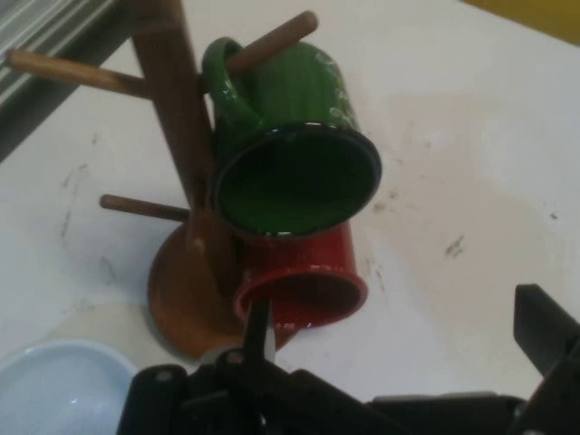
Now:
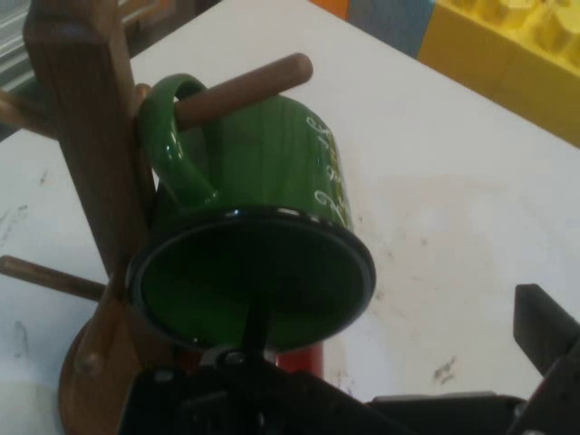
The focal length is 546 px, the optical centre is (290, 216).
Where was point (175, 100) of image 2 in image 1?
[224, 57]
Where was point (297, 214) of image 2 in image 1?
[319, 124]
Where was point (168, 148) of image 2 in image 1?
[225, 92]
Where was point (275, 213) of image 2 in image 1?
[304, 126]
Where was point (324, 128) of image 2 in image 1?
[330, 60]
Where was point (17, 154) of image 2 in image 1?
[67, 121]
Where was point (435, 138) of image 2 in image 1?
[427, 50]
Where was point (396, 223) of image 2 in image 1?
[401, 132]
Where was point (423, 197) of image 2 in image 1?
[422, 105]
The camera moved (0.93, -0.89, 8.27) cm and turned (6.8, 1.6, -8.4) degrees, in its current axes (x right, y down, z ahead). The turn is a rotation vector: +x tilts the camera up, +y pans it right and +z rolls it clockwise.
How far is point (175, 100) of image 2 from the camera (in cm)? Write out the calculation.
Match in image 1: (224, 57)
Lens distortion: small
With the camera's turn undone = (224, 57) rotated by (-6.8, -1.6, 8.4) degrees = (229, 116)
Shift in x = 229 − 175 = 54 px
Pixels from centre = 229 − 290 = -61 px
Depth = (focal length × move right − pixels from centre × move ahead) / shift = (546 × 0.93 − (-61) × 8.27) / 54 = (507.78 − (-504.47)) / 54 = 1012.25 / 54 = 18.7 cm
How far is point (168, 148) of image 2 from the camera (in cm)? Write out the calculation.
Match in image 1: (225, 92)
Lens distortion: small
With the camera's turn undone = (225, 92) rotated by (-6.8, -1.6, 8.4) degrees = (225, 149)
Shift in x = 225 − 168 = 57 px
Pixels from centre = 225 − 290 = -65 px
Depth = (focal length × move right − pixels from centre × move ahead) / shift = (546 × 0.93 − (-65) × 8.27) / 57 = (507.78 − (-537.55)) / 57 = 1045.33 / 57 = 18.3 cm
